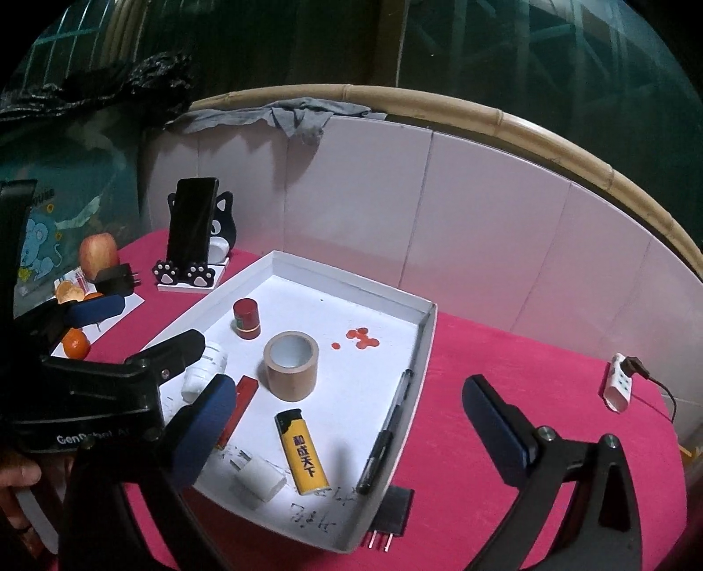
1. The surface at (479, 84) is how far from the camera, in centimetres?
32.6 cm or so.
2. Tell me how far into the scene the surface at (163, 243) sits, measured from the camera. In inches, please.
It's roughly 17.5 in from the lens.
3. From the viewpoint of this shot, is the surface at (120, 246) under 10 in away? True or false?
False.
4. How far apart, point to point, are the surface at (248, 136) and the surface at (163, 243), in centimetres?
About 28.0 cm apart.
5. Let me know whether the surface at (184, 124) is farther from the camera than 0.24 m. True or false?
True.
